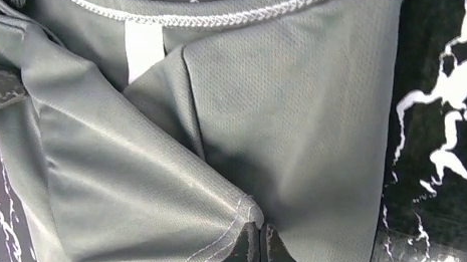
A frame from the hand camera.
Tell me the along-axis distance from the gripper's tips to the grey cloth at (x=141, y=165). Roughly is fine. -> Something like 5 centimeters.
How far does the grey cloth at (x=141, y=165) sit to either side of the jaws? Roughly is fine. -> Something like 6 centimeters left.
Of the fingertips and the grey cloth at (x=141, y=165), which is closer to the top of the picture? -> The grey cloth at (x=141, y=165) is closer to the top edge than the fingertips.
